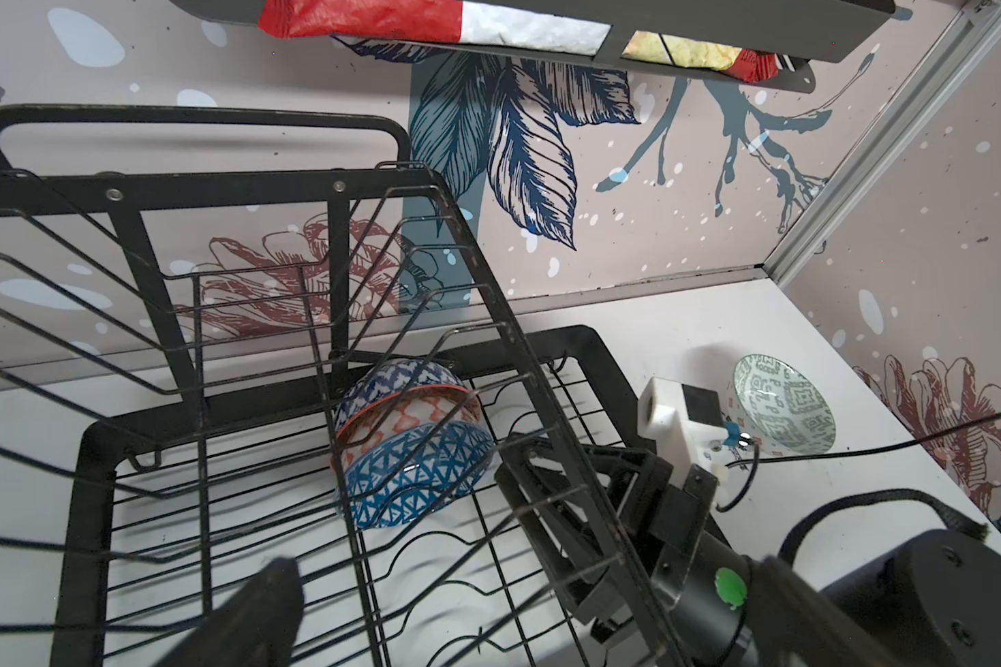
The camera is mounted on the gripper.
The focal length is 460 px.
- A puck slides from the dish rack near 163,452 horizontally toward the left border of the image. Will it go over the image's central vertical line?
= no
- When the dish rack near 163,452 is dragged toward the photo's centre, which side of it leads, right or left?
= right
